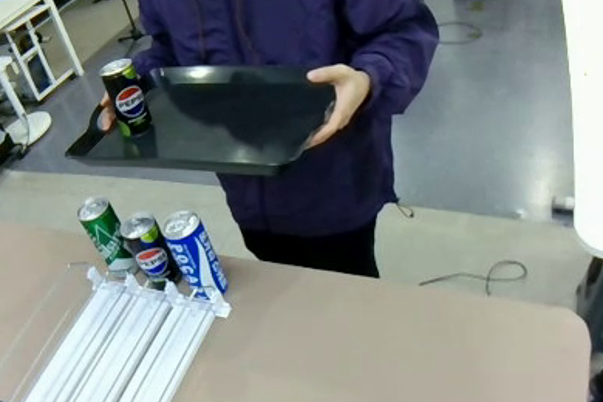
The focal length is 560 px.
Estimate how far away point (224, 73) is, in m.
0.76
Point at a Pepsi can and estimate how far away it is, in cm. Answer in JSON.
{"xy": [121, 79], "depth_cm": 68.6}
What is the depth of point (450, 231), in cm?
201.5
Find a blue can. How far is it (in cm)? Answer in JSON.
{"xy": [186, 237], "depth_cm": 69.4}
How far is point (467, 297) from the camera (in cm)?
70.0
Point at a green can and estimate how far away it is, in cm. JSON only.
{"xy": [99, 221], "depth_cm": 76.6}
